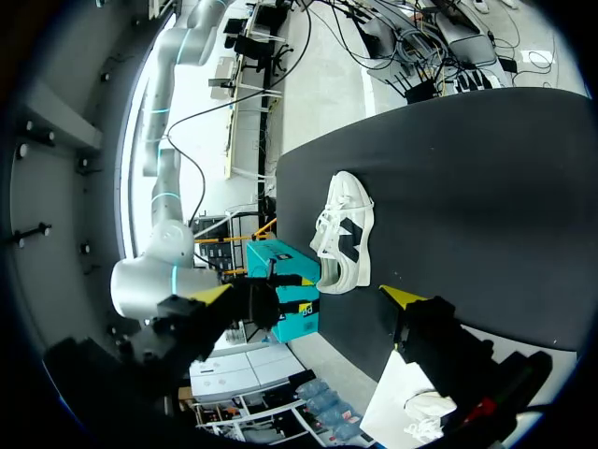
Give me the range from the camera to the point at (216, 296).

8 centimeters

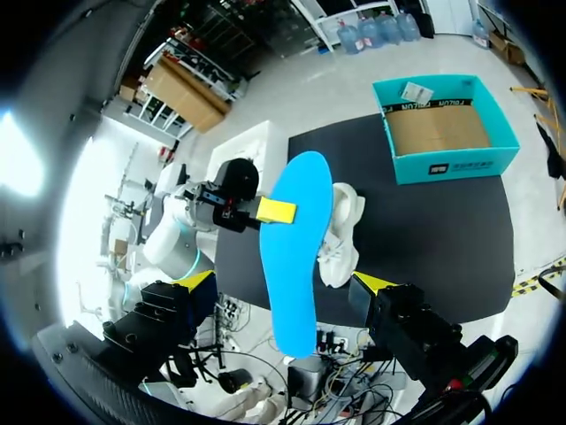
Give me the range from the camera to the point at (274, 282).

20 centimeters

